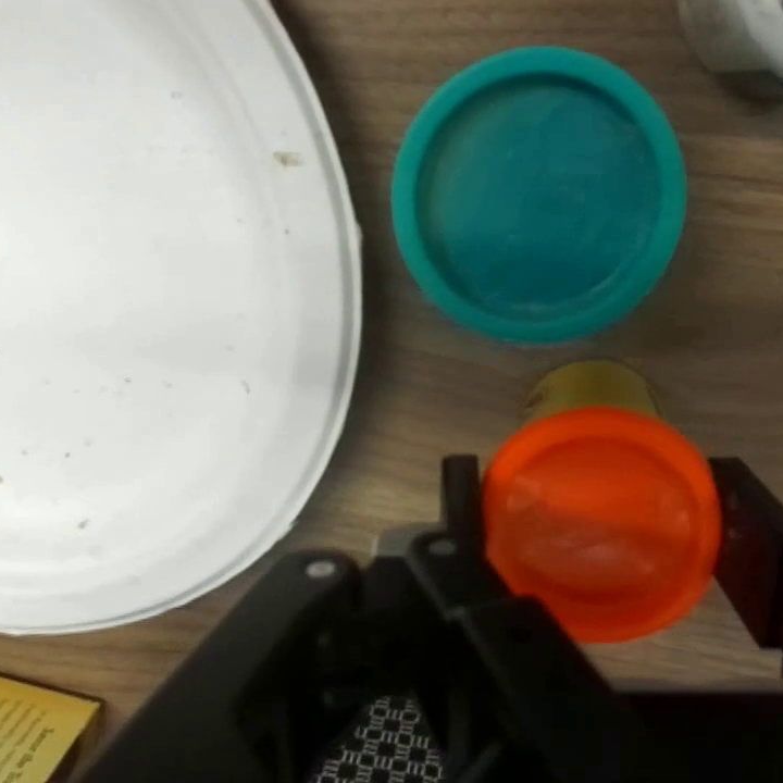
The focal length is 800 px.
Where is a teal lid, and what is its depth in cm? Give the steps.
Pixel: (539, 181)
Edge pixels: (539, 48), (539, 342)
Size in the image = 342 − 48 = 294 px
Actual size ≈ 5.0 cm
Distance = focal length × actual size ÷ size in the image = 800 × 5.0 ÷ 294 = 13.6 cm
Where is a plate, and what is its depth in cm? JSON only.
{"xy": [57, 235], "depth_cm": 20.8}
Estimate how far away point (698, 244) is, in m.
0.190
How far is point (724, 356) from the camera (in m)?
0.200
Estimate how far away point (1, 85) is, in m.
0.195
